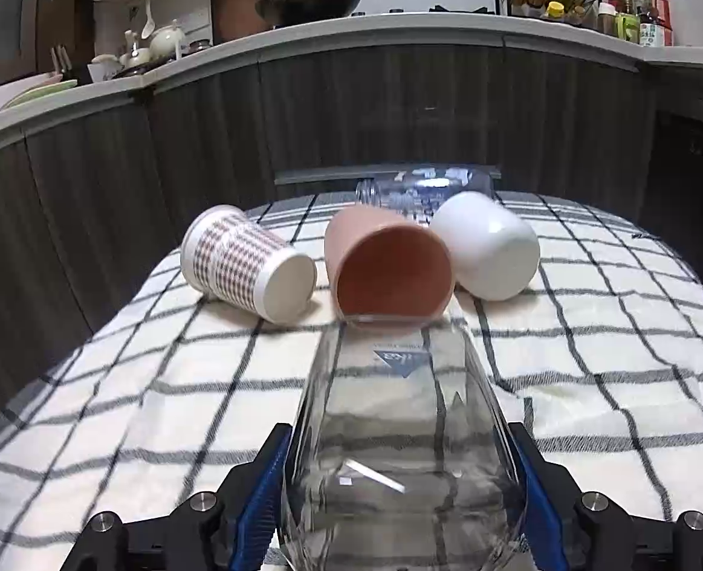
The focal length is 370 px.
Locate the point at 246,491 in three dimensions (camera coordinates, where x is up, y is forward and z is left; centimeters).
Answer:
(-4.7, 7.5, 2.6)

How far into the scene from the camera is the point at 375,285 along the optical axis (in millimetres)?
231

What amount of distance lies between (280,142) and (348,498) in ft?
3.14

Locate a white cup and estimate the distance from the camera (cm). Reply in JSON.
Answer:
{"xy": [487, 257], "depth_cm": 22.5}

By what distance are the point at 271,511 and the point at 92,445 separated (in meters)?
0.17

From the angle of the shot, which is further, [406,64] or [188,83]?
[188,83]

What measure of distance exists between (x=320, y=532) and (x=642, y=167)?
106.5 centimetres

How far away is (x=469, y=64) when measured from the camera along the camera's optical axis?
72.5 cm

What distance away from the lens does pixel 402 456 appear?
8.2 cm

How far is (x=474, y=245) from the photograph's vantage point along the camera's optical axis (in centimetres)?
23.0

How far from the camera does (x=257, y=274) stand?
0.759 feet

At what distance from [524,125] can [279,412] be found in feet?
2.84

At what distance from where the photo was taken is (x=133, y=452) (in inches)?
6.43

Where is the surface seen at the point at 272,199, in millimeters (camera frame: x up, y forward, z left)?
(239, 997, 221)

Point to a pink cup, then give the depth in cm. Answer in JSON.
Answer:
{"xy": [387, 272], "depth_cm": 23.1}

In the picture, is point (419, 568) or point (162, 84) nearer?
point (419, 568)

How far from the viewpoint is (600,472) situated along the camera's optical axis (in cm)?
12.2

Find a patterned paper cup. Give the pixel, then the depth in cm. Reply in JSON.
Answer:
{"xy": [245, 272], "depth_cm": 23.6}

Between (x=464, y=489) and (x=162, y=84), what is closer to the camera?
(x=464, y=489)

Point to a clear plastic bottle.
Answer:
(427, 190)

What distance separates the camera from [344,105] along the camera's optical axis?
0.84m

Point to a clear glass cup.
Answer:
(402, 456)
